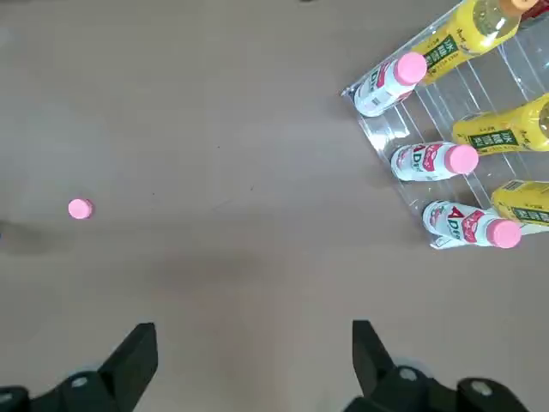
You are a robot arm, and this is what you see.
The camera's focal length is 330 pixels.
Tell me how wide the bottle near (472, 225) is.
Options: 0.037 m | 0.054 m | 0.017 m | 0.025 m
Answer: 0.054 m
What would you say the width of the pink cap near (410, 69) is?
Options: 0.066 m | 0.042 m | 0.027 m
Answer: 0.042 m
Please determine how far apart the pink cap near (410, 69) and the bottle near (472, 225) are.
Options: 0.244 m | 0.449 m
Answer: 0.244 m
